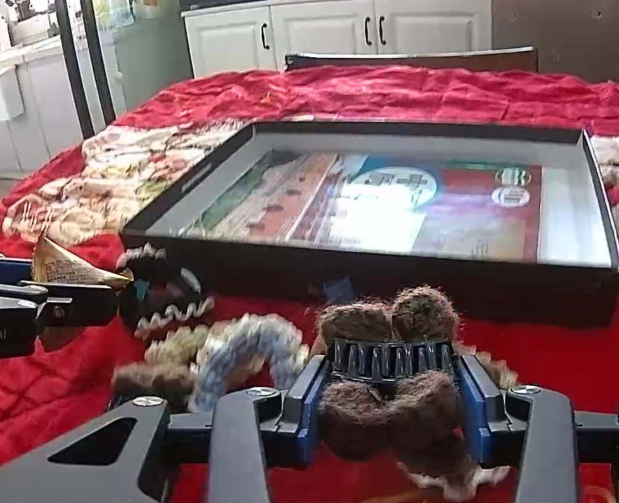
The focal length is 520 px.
The camera sees the blue scrunchie at (236, 355) at a depth of 0.24m.
Looking through the camera, point (402, 267) is about 0.28m away.
The distance from the camera to point (287, 421) is 0.10m.
Point (188, 46) sits deeper in the scene than point (51, 363), by 2.04m.
Point (490, 453) has a depth from the camera of 0.09m.
From the viewpoint of this photo, point (177, 0) is 2.25m away.
The range from the camera to point (597, 149) is 0.44m.
